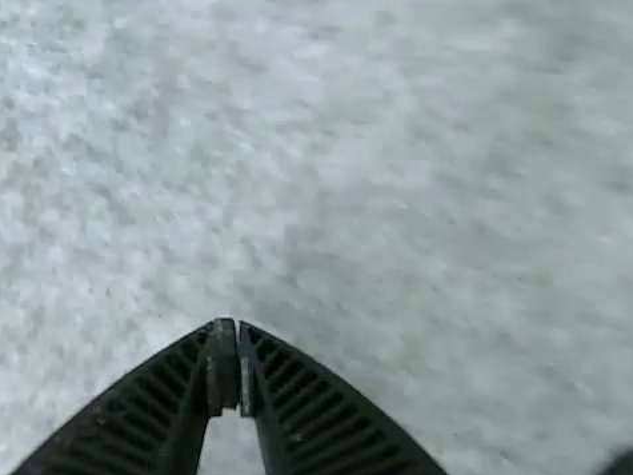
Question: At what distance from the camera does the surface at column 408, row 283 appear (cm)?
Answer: 14.6 cm

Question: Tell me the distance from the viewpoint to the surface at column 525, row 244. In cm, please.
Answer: 15.1 cm

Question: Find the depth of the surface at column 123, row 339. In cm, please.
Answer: 13.3 cm

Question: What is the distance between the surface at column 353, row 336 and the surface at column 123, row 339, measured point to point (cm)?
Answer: 5.4 cm

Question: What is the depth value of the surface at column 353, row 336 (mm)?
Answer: 146 mm

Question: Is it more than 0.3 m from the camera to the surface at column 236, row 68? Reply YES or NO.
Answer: NO

